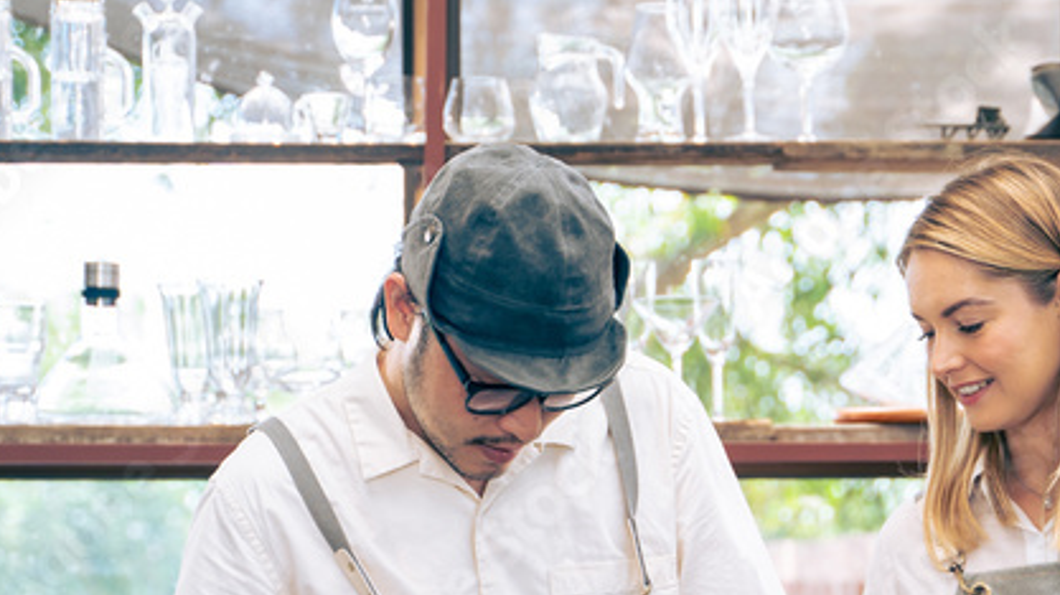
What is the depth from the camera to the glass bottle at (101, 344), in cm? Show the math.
Edges: (103, 260), (103, 422)
Real span across the line of sight ≈ 23.4 cm
Span in the image = 422 - 260 = 162 px
Focal length ≈ 2180 px
Distance from the camera = focal length * real span / span in the image = 2180 * 23.4 / 162 = 314.9 cm
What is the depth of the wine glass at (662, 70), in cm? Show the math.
Edges: (645, 2), (670, 139)
Real span across the line of sight ≈ 20.3 cm
Span in the image = sqrt((670 - 645)^2 + (139 - 2)^2) = 139 px
Distance from the camera = focal length * real span / span in the image = 2180 * 20.3 / 139 = 318.4 cm
